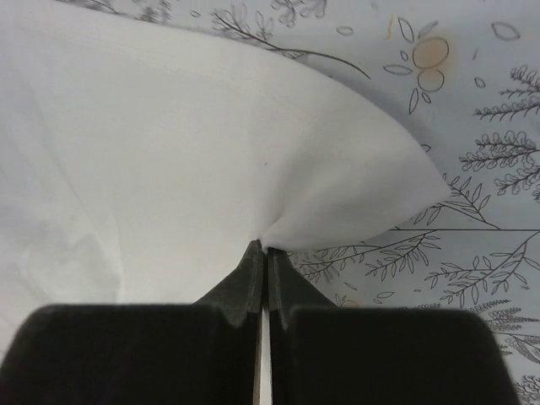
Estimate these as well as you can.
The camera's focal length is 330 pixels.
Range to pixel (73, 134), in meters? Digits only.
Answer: 0.232
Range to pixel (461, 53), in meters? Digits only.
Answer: 0.124
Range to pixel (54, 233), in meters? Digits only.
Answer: 0.279
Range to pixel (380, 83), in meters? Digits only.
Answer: 0.139
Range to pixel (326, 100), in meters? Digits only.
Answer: 0.149
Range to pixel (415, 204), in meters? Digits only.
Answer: 0.148
